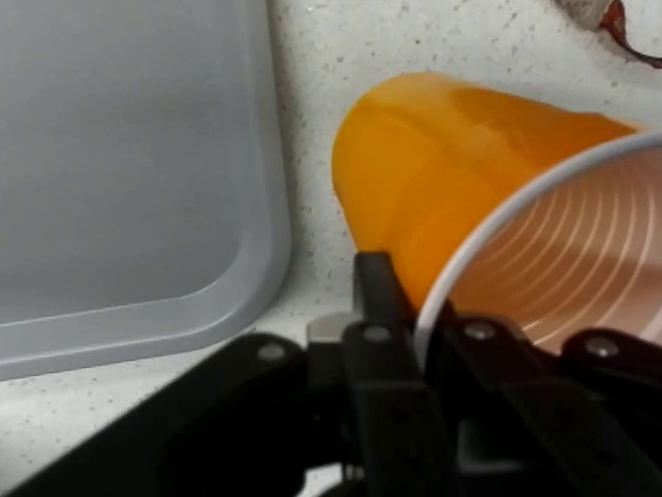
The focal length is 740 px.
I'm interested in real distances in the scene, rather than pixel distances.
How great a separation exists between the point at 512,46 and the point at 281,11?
0.093 m

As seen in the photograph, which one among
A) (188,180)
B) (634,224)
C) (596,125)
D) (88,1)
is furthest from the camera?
(188,180)

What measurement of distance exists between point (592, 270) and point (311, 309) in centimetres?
16.6

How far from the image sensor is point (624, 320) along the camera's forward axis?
0.197 metres

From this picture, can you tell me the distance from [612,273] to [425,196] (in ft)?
0.229

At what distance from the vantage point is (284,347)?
0.404 ft

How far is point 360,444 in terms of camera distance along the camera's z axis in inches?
3.81

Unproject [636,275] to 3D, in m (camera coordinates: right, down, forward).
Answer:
(0.076, 0.007, 0.195)

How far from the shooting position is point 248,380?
114 millimetres

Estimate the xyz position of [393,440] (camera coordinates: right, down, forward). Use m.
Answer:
(0.008, 0.024, 0.097)

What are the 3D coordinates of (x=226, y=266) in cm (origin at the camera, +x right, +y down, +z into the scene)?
(-4.7, 0.8, 32.4)

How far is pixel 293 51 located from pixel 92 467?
217 mm

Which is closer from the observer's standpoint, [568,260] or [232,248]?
[568,260]

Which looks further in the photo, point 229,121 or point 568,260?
point 229,121

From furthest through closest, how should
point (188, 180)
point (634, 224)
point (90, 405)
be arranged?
point (90, 405)
point (188, 180)
point (634, 224)

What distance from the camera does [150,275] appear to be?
320 millimetres

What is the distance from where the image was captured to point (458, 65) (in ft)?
0.975

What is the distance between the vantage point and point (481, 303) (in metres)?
0.209

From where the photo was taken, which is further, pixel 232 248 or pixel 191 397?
pixel 232 248

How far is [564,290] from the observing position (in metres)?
0.204

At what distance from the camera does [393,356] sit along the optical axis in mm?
125

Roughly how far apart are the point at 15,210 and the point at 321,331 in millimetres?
200

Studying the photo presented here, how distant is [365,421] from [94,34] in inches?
8.40
